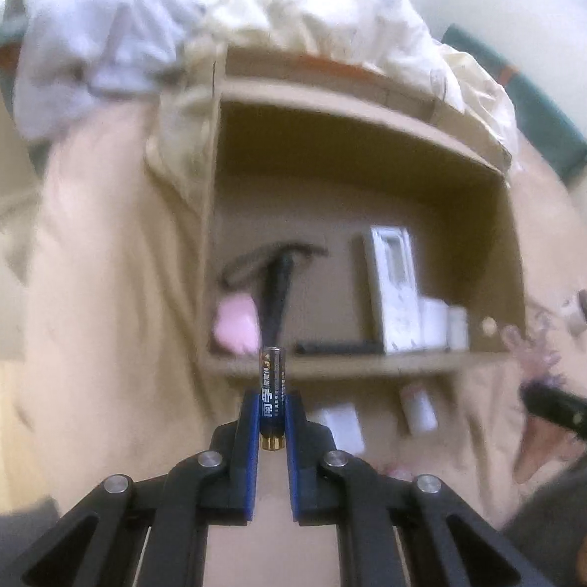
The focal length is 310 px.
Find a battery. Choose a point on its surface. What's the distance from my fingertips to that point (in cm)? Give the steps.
Where the fingertips would meet: at (270, 398), depth ≈ 13.1 cm
Battery: at (273, 365), depth ≈ 12.2 cm
Ahead = object depth - fingertip depth = 12.2 - 13.1 = -0.9 cm
Right of the fingertips ≈ 0.1 cm
Down from the fingertips ≈ -1.6 cm
Straight-line distance = √(ahead² + right² + down²) = √((-0.9)² + 0.1² + (-1.6)²) = 1.8 cm
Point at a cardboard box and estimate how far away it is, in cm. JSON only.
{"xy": [322, 150], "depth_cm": 23.0}
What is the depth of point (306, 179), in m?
0.282
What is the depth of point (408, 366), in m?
0.190
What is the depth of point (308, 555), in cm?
19.7
